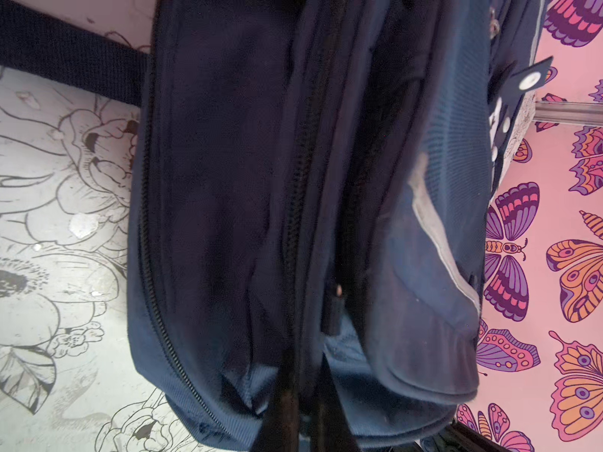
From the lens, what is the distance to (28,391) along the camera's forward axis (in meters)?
0.144

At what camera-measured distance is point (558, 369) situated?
0.556 metres

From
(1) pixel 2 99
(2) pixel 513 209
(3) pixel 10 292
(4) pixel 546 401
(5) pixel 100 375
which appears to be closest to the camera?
(1) pixel 2 99

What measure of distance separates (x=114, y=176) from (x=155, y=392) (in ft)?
0.519

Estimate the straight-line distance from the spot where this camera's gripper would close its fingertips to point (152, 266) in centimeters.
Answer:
6.9

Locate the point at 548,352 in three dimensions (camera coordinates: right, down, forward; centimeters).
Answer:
(55.6, 26.6, 57.1)

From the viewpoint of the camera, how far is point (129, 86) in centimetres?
12.1

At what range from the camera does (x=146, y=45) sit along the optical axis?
12.1 cm

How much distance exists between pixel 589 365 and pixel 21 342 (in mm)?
869

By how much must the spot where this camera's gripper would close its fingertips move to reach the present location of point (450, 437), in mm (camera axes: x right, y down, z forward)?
(105, 90, 85)

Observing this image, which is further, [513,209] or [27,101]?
[513,209]

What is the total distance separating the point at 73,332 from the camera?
5.81 inches

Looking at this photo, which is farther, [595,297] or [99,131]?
[595,297]

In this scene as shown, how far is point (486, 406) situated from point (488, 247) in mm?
367

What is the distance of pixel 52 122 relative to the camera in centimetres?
11.2

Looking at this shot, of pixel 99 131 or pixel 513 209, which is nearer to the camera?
pixel 99 131

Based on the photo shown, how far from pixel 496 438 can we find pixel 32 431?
2.748 ft

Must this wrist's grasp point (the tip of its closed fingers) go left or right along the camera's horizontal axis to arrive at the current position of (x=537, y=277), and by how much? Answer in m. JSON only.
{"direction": "right", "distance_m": 0.568}

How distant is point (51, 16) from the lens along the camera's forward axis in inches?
3.94

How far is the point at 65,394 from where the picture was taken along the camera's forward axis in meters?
0.157

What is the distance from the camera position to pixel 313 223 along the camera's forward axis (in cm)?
8.0

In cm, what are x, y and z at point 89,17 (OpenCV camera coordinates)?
(-9.0, -8.4, 10.7)

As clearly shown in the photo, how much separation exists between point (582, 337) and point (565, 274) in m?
0.123

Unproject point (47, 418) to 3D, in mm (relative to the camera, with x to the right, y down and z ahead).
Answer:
(-152, 109, 156)

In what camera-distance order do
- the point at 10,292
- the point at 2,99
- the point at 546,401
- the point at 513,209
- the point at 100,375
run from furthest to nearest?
the point at 513,209 > the point at 546,401 > the point at 100,375 > the point at 10,292 > the point at 2,99

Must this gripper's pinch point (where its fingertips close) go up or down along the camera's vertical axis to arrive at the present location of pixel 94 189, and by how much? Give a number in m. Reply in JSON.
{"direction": "up", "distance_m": 0.066}

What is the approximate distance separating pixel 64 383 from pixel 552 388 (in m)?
0.835
